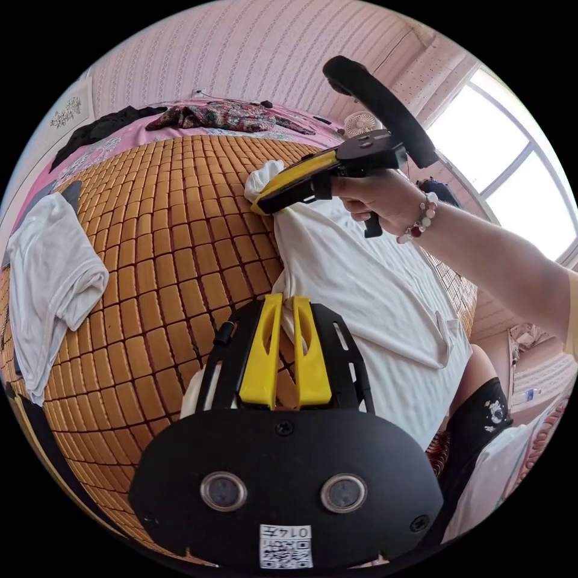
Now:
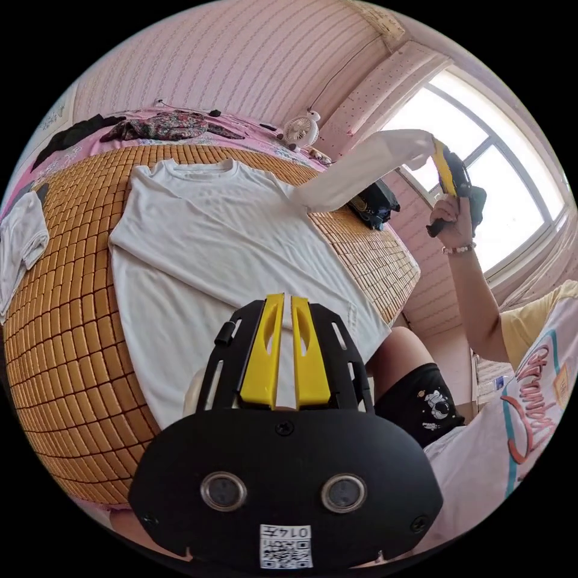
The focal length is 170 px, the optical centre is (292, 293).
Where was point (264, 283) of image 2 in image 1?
[414, 323]
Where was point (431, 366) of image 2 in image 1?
[495, 380]
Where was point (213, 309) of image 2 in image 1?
[393, 359]
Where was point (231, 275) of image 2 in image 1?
[396, 319]
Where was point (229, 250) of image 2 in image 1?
[386, 289]
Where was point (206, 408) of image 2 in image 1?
on the gripper
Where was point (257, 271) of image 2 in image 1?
[408, 311]
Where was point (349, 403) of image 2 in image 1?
on the gripper
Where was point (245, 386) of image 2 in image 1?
on the gripper
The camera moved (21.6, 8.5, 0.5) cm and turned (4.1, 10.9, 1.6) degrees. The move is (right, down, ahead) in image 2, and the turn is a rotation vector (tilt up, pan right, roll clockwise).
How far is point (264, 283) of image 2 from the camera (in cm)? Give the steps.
In image 1: (414, 323)
Lens distortion: too large to triangulate
Depth by eye ≈ 28.4 cm
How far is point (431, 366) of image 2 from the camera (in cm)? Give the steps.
In image 1: (495, 380)
Lens distortion: too large to triangulate
Depth by eye ≈ 29.9 cm
